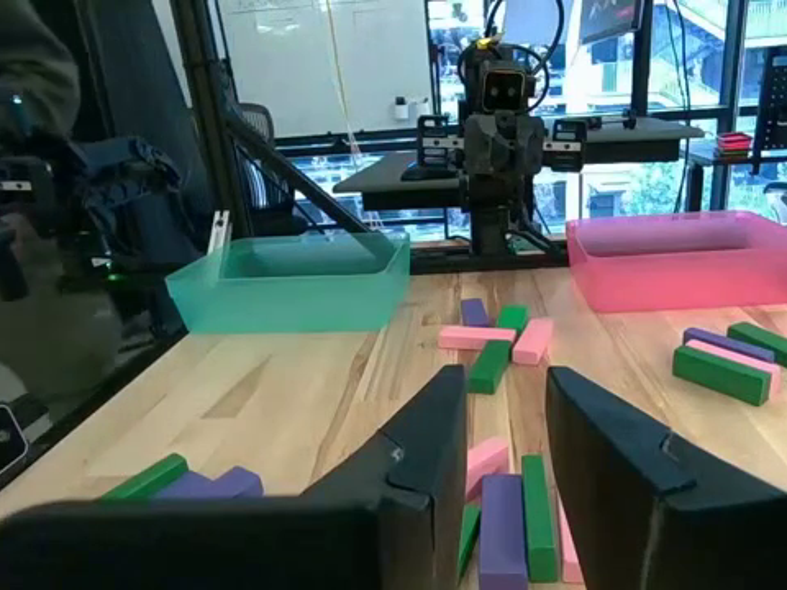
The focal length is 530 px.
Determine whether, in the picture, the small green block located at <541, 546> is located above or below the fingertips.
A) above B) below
B
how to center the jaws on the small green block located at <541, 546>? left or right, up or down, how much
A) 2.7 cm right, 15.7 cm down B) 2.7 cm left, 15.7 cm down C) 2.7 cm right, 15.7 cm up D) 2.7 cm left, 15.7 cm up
A
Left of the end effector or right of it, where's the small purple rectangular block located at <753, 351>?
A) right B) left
A
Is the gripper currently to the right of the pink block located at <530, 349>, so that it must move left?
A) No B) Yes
A
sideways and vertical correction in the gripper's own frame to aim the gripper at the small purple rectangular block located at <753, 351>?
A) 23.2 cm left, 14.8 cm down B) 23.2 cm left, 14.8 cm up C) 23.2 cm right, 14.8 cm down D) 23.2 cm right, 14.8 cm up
C
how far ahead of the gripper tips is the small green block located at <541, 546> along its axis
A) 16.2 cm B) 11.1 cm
B
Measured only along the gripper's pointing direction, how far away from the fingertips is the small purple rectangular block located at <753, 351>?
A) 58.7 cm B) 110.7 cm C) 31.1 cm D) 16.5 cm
C
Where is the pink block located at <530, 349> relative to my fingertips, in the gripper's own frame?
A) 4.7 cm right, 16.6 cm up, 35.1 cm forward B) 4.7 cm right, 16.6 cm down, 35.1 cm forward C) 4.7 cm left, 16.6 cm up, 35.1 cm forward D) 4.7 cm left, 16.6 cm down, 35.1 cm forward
B
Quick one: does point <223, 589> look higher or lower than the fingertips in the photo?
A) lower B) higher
A
